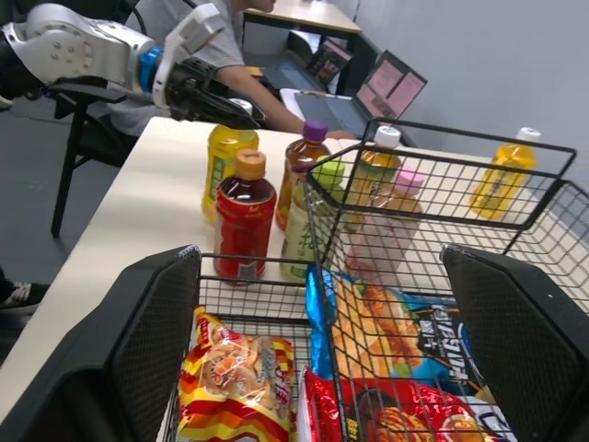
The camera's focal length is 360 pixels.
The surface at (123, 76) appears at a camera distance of 37.7 centimetres.
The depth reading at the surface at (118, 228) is 44.5 centimetres.
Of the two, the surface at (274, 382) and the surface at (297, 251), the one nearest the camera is the surface at (274, 382).
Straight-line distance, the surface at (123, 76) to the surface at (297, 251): 26.1 centimetres.
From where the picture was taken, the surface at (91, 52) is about 35.4 centimetres away.
